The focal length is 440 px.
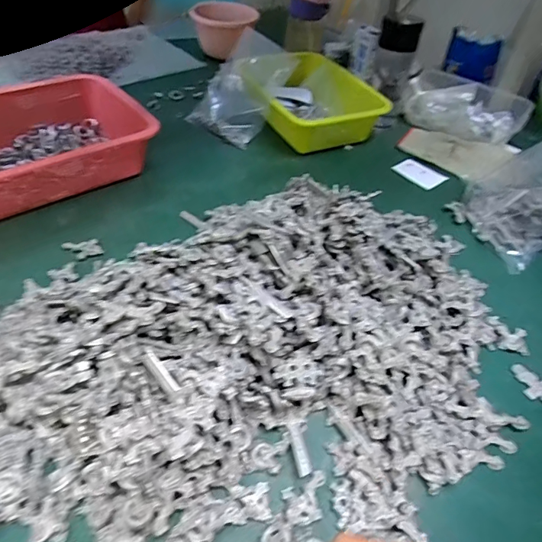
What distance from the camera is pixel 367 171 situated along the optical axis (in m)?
0.751

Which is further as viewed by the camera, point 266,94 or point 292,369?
point 266,94

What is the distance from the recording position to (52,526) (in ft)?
1.038

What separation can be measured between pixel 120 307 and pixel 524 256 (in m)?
0.511

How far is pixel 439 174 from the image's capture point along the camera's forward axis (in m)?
0.734

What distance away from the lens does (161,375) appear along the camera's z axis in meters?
0.356

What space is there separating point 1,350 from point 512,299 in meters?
0.556

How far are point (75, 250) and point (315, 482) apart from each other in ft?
1.247

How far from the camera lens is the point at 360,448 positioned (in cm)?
36.7

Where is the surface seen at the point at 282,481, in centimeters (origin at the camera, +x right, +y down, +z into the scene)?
(0.9, 17.4, 36.1)

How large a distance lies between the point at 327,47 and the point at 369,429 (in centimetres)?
102.9

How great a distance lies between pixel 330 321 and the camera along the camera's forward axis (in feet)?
1.361

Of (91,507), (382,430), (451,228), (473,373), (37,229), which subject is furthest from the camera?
(451,228)

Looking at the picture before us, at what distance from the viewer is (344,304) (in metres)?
0.414

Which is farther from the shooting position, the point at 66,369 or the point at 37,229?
the point at 37,229

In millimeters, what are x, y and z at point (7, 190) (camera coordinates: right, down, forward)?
(-352, -107, 582)

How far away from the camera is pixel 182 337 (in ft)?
1.328

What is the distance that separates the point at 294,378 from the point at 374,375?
7.4 centimetres

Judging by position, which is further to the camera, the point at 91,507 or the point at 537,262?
the point at 537,262

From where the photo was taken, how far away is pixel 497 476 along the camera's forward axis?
0.369 m

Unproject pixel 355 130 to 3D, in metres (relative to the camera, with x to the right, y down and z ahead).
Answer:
(0.148, -0.245, 0.765)

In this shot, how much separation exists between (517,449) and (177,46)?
3.503 feet

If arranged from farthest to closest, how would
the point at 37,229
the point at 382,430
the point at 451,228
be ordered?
the point at 451,228
the point at 37,229
the point at 382,430
